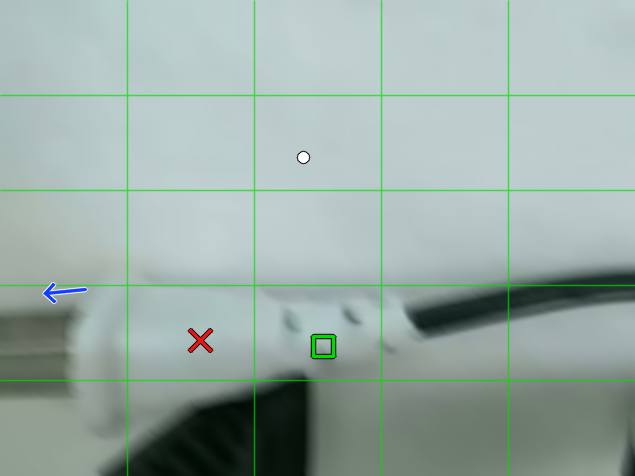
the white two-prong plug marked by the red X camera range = 11.5 cm
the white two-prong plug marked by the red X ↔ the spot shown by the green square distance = 1.6 cm
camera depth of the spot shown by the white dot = 11.2 cm
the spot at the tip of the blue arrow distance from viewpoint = 12.2 cm
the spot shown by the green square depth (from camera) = 11.6 cm
